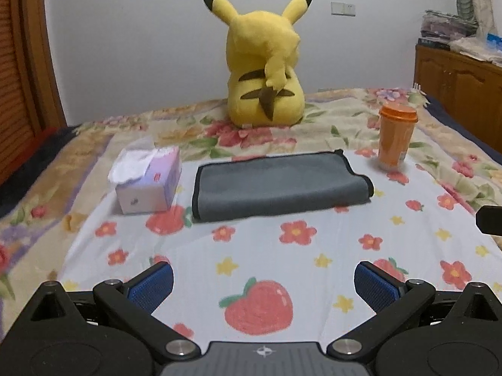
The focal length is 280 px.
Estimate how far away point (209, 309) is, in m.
0.300
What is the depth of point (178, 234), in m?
0.412
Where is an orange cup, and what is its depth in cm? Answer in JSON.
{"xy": [396, 138], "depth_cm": 50.8}
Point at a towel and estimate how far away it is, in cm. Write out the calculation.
Location: (282, 185)
Endpoints: (193, 194), (366, 176)
Span in pixels = √((366 - 193)² + (194 - 176)²) = 174 px
True span ≈ 30.2 cm
Depth = focal length × true span / span in pixels = 280 × 30.2 / 174 = 48.6 cm
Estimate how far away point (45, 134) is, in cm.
72.0
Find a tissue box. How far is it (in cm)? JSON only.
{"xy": [148, 179], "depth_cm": 43.7}
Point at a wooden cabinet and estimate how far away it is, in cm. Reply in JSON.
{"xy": [490, 96], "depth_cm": 107.1}
